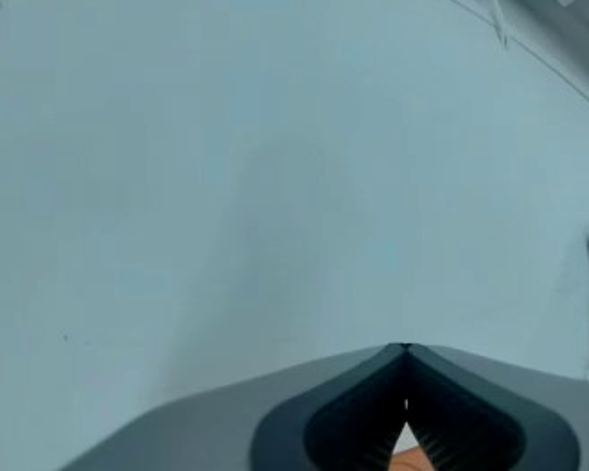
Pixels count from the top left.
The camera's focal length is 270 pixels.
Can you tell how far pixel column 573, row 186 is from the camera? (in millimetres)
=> 692 mm.
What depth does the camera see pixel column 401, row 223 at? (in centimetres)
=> 51.7 cm.
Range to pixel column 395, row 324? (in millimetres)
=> 475 mm.
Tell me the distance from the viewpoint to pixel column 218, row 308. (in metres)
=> 0.438 m.
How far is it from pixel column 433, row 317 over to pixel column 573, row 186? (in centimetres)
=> 93.2 cm.
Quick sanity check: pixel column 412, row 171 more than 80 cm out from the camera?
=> No.
